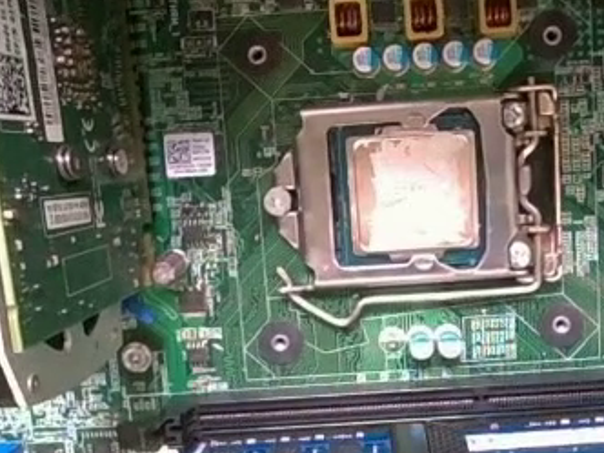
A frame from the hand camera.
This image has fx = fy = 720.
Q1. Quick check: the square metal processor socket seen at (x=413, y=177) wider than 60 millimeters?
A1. No.

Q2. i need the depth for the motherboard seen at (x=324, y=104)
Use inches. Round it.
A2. Approximately 7 inches.

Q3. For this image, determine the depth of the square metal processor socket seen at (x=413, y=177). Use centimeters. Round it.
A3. I'd say 18 centimeters.

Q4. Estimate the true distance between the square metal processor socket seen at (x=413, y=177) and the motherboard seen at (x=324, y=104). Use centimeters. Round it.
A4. It's about 3 centimeters.

